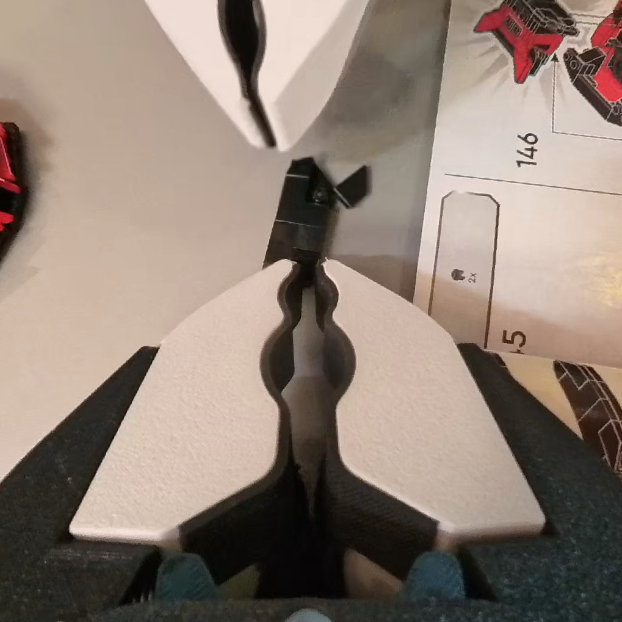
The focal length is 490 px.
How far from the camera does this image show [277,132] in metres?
0.123

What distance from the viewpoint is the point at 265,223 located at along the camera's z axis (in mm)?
159

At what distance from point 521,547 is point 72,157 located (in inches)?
6.92

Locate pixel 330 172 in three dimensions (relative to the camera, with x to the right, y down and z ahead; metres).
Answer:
(0.007, -0.047, 0.161)

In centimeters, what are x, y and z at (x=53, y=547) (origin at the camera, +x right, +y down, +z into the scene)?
(-3.3, 3.0, 6.3)

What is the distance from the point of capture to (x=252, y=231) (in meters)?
0.158

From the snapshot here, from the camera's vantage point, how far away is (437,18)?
173 mm

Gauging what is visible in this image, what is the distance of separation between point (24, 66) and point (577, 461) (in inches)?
8.52

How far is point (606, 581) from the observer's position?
5.9 centimetres

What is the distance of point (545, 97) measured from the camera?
6.27 inches

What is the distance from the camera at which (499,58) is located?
16.5 centimetres

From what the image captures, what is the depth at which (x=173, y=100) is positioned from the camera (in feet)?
0.570

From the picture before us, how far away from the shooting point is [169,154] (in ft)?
0.551

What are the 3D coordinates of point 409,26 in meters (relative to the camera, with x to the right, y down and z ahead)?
(0.035, -0.103, 0.173)
